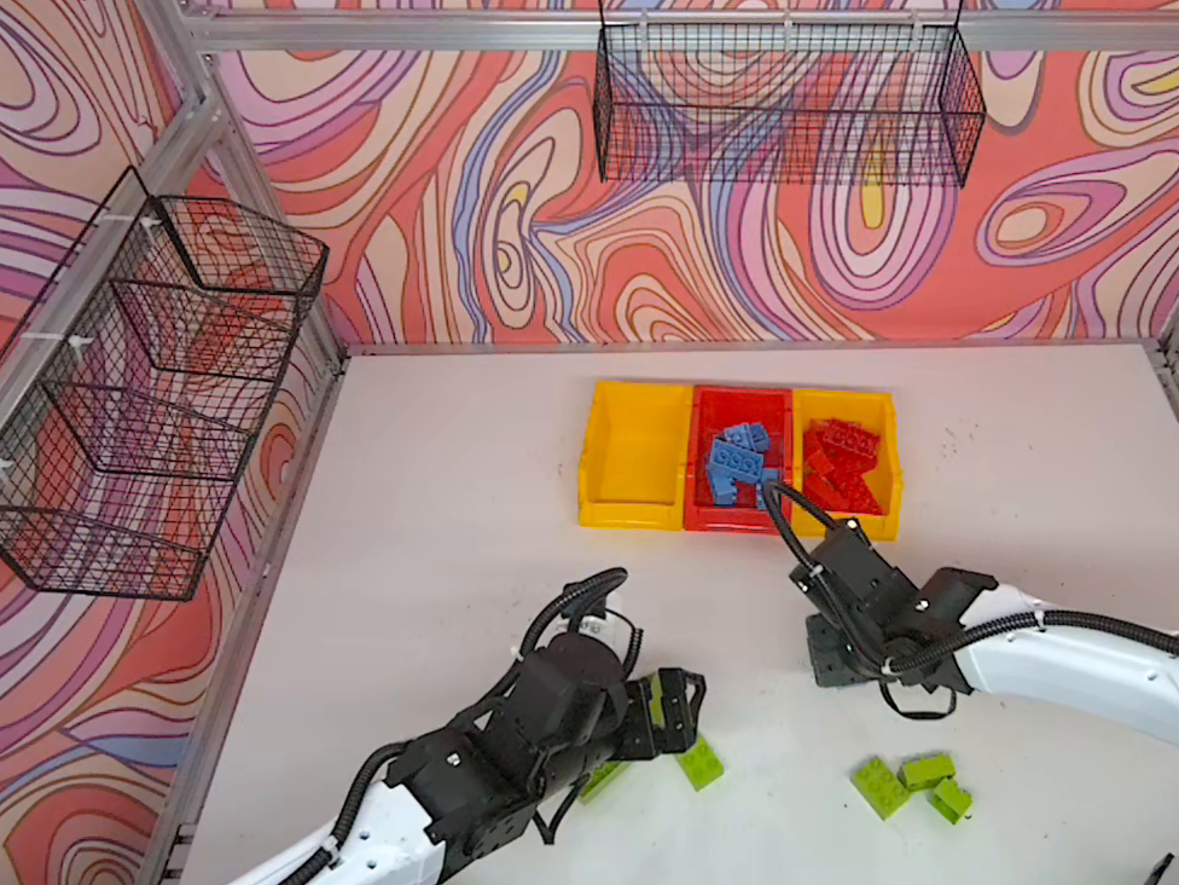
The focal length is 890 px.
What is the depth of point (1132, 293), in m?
1.25
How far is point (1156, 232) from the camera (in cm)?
116.2
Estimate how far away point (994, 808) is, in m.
0.84
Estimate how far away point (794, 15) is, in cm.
93.1
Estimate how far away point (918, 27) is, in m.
0.91
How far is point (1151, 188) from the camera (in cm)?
110.4
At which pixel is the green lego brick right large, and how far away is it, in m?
(876, 781), 0.844 m
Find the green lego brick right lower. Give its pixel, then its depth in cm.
(950, 798), 82.2 cm
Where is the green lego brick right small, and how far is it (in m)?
(916, 771), 0.847 m
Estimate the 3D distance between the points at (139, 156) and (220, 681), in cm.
55.4
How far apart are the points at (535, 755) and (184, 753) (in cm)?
55.5
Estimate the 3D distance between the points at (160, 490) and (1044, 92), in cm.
99.7
